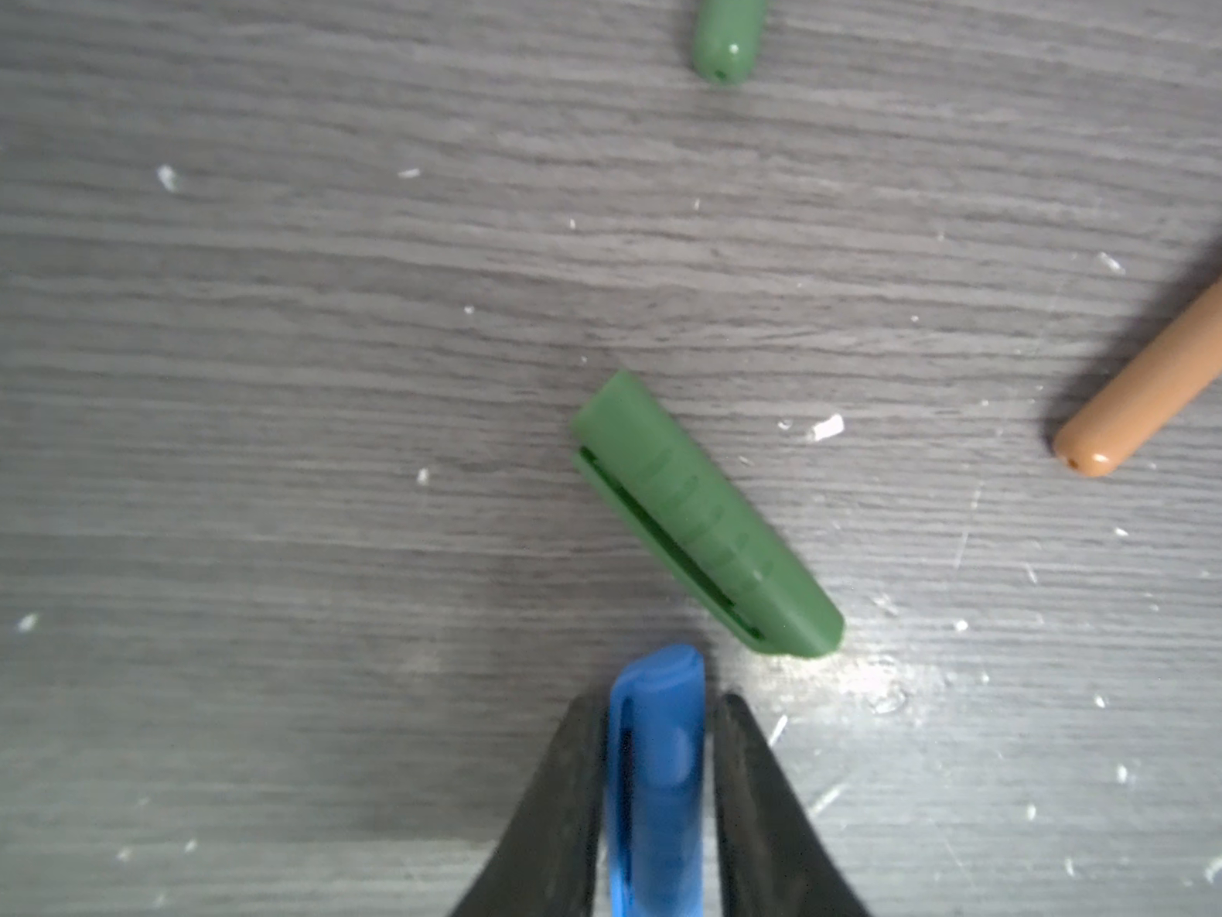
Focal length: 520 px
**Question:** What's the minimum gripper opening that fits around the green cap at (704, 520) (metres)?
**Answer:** Close to 0.017 m.

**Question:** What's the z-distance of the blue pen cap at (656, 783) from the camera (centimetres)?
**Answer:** Its depth is about 7.9 cm.

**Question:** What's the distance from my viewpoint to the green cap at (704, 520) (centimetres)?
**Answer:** The camera is 8.3 cm from the green cap at (704, 520).

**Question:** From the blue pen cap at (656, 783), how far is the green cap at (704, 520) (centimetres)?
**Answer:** Straight line: 3.8 cm.

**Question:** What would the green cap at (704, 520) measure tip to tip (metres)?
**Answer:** I'd guess 0.056 m.

